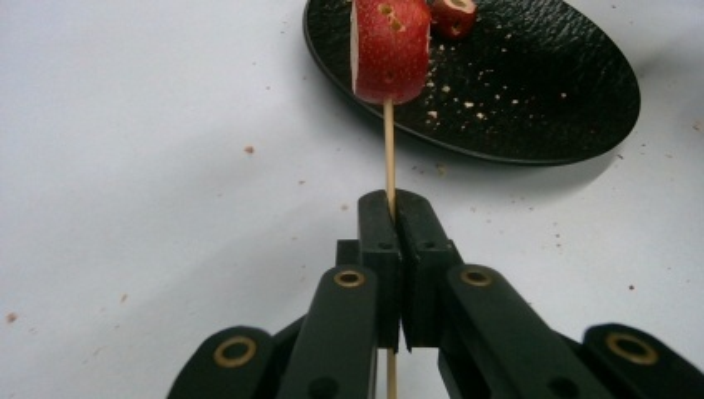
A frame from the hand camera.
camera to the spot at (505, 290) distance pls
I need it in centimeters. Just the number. 7
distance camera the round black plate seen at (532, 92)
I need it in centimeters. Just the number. 22
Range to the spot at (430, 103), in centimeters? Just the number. 20
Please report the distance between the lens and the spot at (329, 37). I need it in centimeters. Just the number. 21
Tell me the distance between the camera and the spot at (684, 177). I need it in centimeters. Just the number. 21
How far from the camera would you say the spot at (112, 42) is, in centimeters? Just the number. 21
